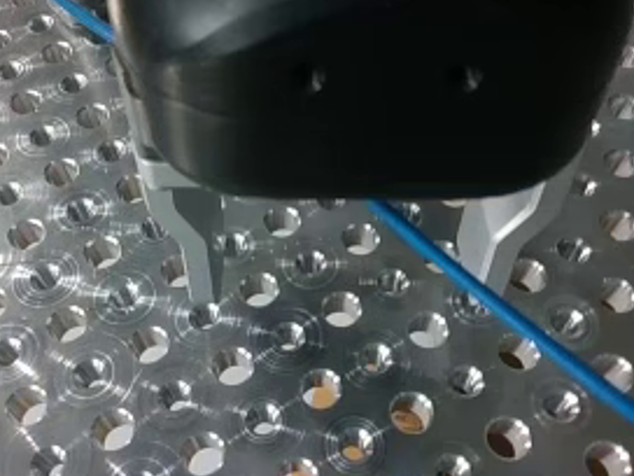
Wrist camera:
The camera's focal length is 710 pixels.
Q1. camera to the spot at pixel (45, 451) distance pls
In cm, please. No need to be exact. Say it as you would aloud.
A1. fifteen centimetres

Q2. Say the depth of the spot at pixel (19, 334). In cm, please. No need to be exact. Say it as you would aloud.
A2. sixteen centimetres

Q3. Distance, the spot at pixel (17, 348) to the spot at pixel (318, 393)? In cm, please. No need to be exact. Say it as you would aloud.
A3. seven centimetres

Q4. Is the spot at pixel (152, 348) less than 7 centimetres away from where the picture was taken?
A4. no

Q5. What's the depth of the spot at pixel (64, 444) in this frame? In cm, please. No need to be exact. Say it as you would aloud.
A5. fifteen centimetres

